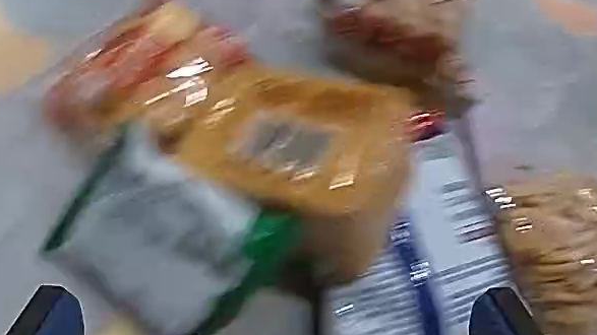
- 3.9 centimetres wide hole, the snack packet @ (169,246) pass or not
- no
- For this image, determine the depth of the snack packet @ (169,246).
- around 19.3 centimetres
